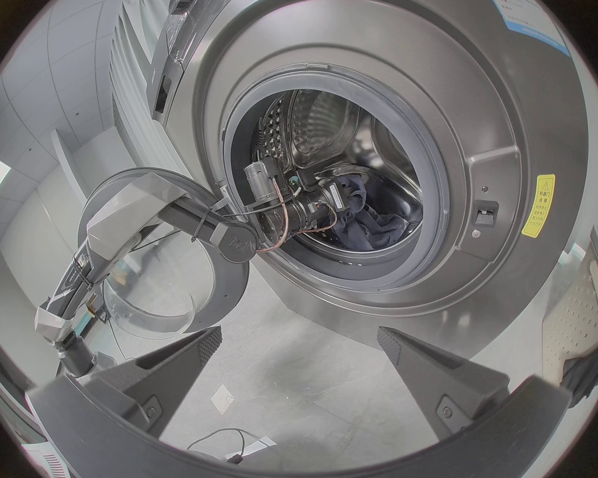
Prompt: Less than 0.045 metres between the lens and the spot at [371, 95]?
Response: no

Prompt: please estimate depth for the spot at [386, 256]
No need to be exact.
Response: 0.27 metres

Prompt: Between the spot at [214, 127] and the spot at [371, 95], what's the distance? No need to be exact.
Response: 0.23 metres

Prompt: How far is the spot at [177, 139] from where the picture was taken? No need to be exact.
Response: 0.28 metres

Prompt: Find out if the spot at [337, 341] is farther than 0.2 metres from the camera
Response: yes

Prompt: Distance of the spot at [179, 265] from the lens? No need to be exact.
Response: 0.33 metres

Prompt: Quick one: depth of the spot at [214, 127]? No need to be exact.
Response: 0.22 metres

